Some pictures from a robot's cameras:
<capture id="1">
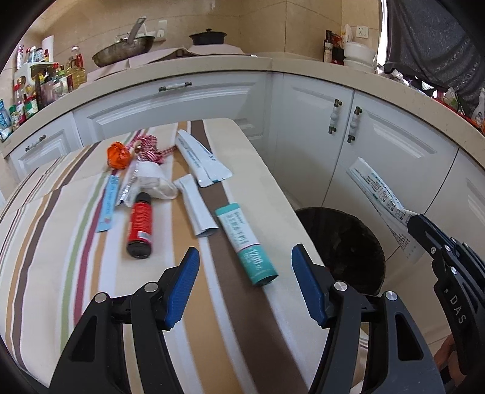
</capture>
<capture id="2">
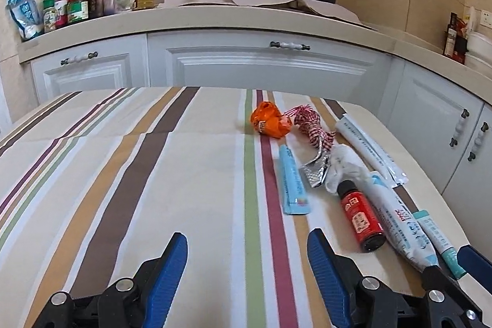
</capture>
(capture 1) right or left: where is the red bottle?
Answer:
left
